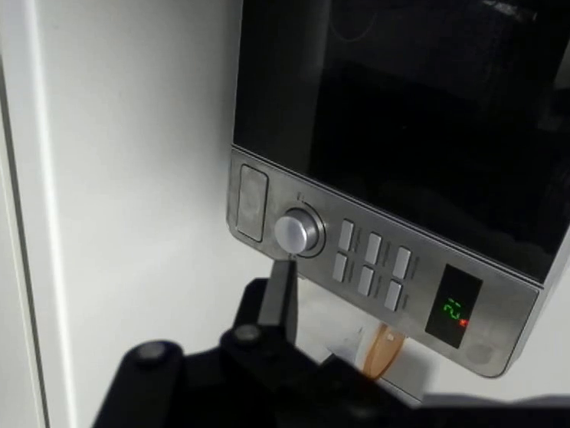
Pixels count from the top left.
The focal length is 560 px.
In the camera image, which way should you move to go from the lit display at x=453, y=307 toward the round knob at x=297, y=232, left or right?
left
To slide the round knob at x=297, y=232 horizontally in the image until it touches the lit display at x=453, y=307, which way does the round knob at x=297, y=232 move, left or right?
right
